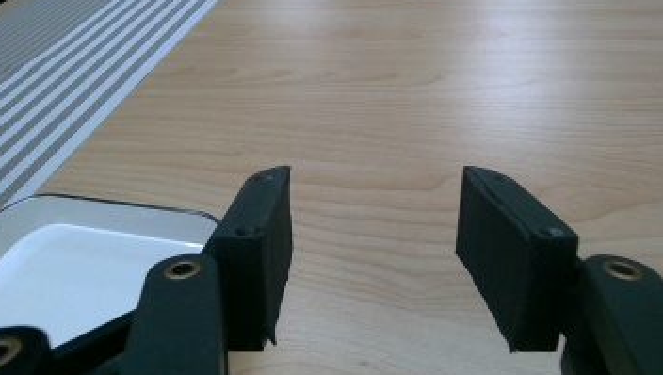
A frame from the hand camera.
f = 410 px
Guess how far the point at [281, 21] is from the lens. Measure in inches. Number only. 15.3
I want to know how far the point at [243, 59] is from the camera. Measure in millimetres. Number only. 353
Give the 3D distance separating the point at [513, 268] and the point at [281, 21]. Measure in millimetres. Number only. 370
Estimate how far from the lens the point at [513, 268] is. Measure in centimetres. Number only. 7.4
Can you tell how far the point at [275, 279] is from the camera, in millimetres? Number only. 82
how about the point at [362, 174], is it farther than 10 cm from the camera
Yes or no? Yes
